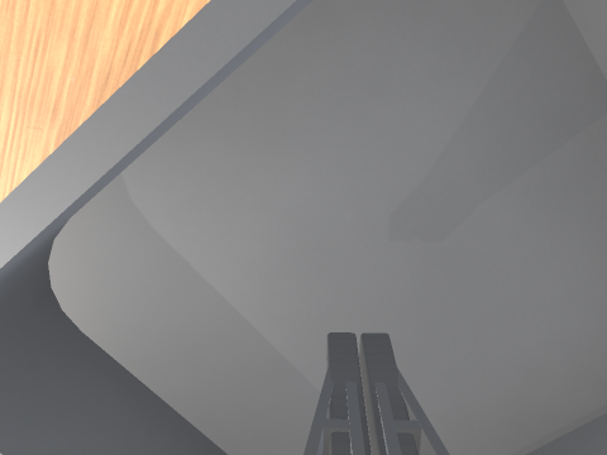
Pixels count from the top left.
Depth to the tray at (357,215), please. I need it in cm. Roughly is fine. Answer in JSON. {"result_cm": 13}
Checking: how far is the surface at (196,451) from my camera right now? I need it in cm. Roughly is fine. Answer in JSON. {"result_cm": 15}
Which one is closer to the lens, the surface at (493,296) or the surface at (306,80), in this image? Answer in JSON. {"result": "surface at (306,80)"}
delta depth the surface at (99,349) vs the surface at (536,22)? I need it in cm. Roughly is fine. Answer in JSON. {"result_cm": 4}
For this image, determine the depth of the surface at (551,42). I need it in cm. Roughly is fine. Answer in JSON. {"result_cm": 11}
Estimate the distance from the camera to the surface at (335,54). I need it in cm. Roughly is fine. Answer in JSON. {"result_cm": 11}
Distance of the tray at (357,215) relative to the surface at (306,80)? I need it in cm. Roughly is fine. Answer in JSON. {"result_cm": 4}
